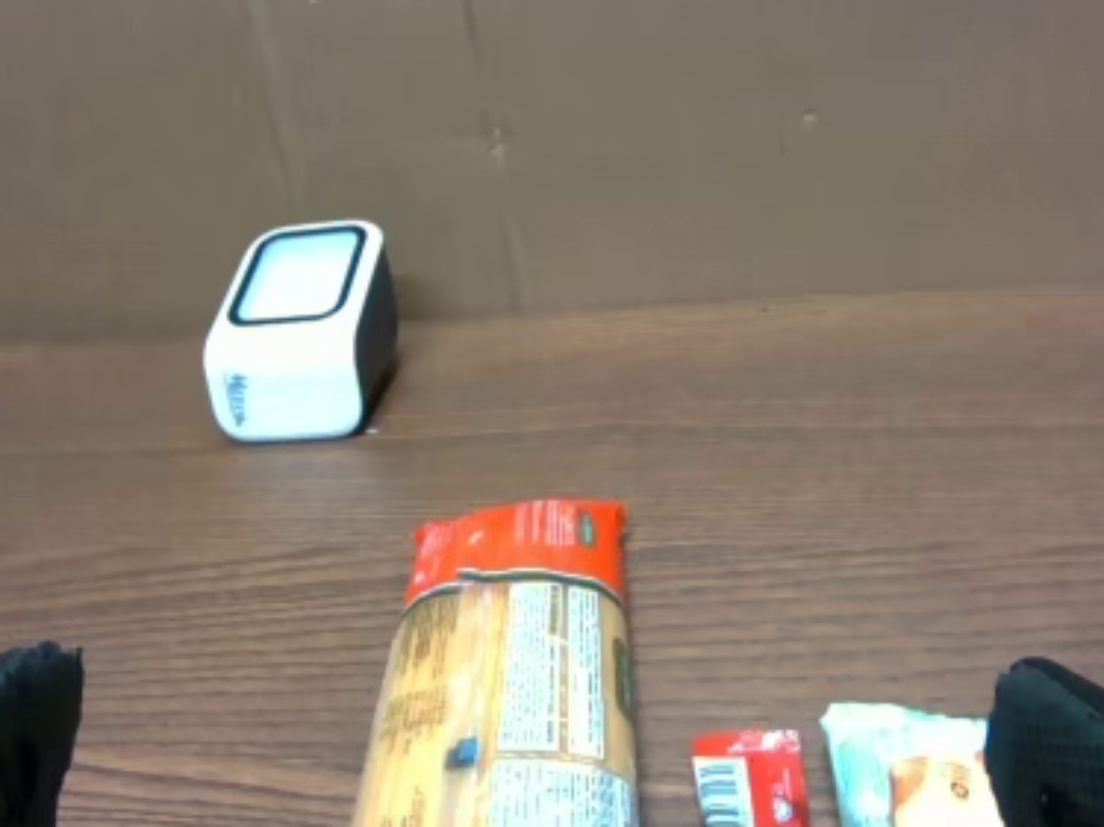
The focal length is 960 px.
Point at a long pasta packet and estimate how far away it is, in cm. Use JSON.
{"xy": [507, 707], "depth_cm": 29.3}
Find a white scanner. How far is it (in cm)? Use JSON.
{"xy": [304, 331], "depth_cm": 51.9}
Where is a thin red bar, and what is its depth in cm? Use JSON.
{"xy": [755, 807], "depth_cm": 27.4}
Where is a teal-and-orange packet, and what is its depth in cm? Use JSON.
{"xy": [920, 793], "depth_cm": 23.0}
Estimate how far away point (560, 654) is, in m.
0.31
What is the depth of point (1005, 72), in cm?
52.8
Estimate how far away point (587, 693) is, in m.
0.30
